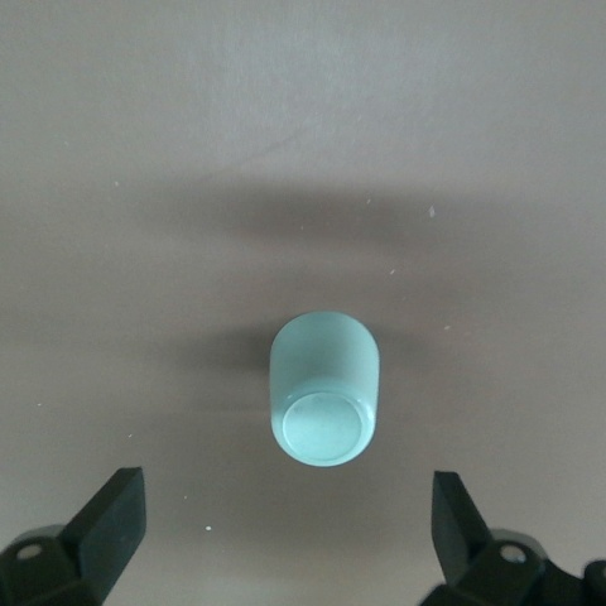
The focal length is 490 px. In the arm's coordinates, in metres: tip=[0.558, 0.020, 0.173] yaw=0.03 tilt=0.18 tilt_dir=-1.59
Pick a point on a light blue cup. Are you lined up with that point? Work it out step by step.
Light blue cup: at (325, 354)
Going straight down, the gripper lands at: (307, 334)
Offset right in the picture ≈ 0.010 m
Offset up in the picture ≈ -0.004 m
Picture right, in the arm's axes = (cos(yaw), sin(yaw)) = (cos(0.03), sin(0.03)) = (1.000, 0.030)
Picture up, in the arm's axes = (-sin(yaw), cos(yaw)) = (-0.030, 1.000)
Move = offset right * picture right + offset up * picture up = 0.010 * (1.000, 0.030) + (-0.004) * (-0.030, 1.000) = (0.010, -0.004) m
New position = tip + move = (0.558, 0.020) + (0.010, -0.004) = (0.568, 0.016) m
Length of the move = sqrt(0.010^2 + (-0.004)^2) = 0.011 m
Lined up (within 0.02 m)? 0.011 < 0.02, so yes
